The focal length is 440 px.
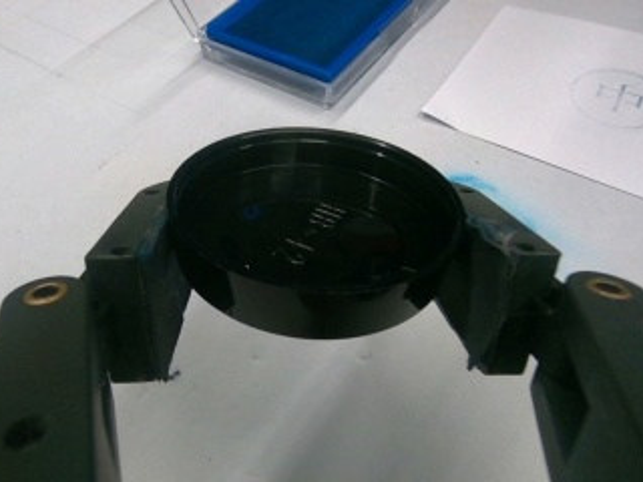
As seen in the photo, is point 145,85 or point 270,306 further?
point 145,85

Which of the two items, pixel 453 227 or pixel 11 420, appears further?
pixel 453 227

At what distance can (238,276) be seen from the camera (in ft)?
0.232

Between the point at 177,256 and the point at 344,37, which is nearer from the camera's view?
the point at 177,256

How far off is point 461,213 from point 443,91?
0.154m

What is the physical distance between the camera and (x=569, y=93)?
0.217m

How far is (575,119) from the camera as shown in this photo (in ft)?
0.680

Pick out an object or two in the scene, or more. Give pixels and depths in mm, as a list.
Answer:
- round black cap (316, 235): 96 mm

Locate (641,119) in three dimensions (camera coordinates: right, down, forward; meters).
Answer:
(0.142, -0.054, 0.206)

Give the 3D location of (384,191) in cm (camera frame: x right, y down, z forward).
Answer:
(1.4, -1.1, 10.3)

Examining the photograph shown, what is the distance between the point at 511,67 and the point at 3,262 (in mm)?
256

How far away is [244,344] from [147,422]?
0.040 metres

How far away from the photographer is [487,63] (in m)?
0.233

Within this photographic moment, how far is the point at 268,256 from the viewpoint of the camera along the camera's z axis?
3.68 inches

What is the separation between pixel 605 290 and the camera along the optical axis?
72mm

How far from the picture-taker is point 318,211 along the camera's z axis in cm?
9.9

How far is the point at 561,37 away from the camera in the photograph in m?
0.243
